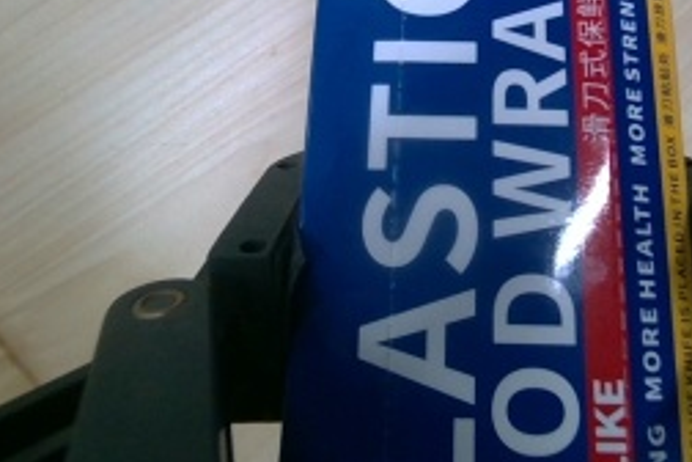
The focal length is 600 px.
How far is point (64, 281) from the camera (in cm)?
23.8
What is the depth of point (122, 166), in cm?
24.4
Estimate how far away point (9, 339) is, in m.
0.23
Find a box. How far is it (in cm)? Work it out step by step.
Pixel: (487, 100)
Opposite edges: (306, 154), (682, 154)
Size in the image = 682 - 306 = 376 px
Real size: about 5.4 cm
Distance from the camera = focal length * real size / size in the image = 600 * 5.4 / 376 = 8.6 cm
